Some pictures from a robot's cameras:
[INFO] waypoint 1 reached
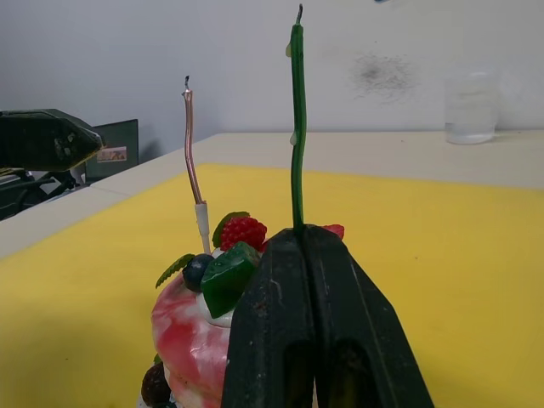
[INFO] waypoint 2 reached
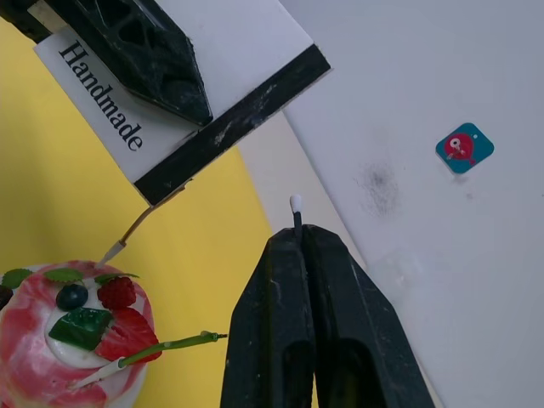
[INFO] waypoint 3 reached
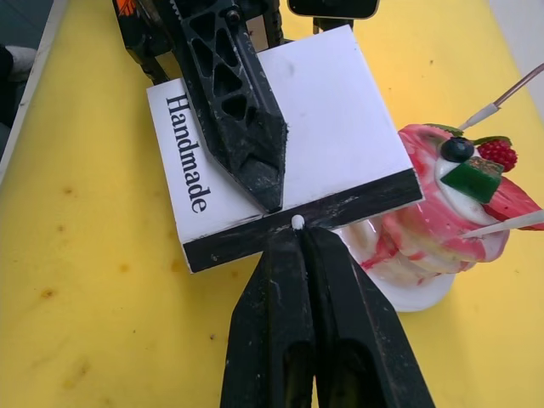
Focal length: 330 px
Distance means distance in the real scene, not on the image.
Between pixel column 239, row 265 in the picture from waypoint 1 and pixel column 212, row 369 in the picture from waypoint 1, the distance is 3.5 centimeters.
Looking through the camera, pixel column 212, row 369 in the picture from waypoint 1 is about 10.9 centimeters away.
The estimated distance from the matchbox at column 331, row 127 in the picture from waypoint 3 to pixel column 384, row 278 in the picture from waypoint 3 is 11.0 centimeters.
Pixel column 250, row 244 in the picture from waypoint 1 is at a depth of 13.9 centimeters.
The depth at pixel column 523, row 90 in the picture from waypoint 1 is 49.9 centimeters.
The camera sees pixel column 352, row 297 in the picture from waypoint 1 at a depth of 6.4 centimeters.
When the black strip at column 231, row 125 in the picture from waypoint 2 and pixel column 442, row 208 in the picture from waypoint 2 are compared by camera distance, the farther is pixel column 442, row 208 in the picture from waypoint 2.
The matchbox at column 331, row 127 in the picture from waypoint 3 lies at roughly 11.9 centimeters from the camera.
